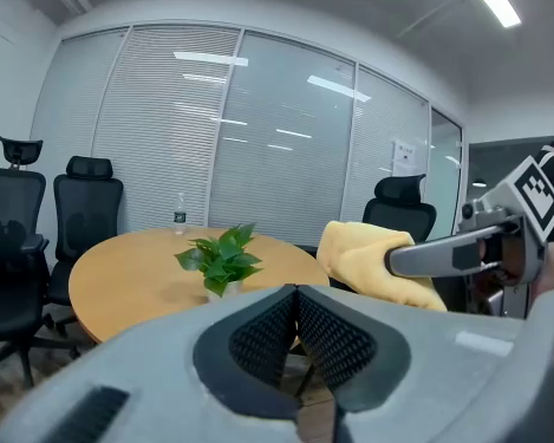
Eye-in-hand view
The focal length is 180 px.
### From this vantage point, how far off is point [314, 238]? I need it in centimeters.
154.1 centimeters.

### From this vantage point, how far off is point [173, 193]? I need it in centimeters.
128.9 centimeters.

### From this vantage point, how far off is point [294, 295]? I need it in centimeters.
10.8 centimeters.

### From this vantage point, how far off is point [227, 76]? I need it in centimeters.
115.3 centimeters.

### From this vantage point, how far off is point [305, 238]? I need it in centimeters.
152.4 centimeters.

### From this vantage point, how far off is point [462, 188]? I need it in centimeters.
190.5 centimeters.

